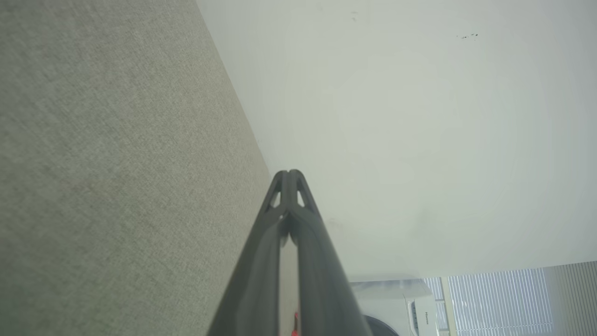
If I'm looking through this camera, how far away is the surface at (412,269) in mm? 1051 millimetres
Calculate the distance from the surface at (345,63) to the surface at (412,269). (in mm) 986 millimetres
Can you tell me whether the surface at (478,61) or the surface at (498,206) is closer to the camera? the surface at (478,61)
Is the separation between the surface at (344,171) and the camera under 500 millimetres? no
How far is the surface at (230,133) to the surface at (498,206) in mm? 960 millimetres
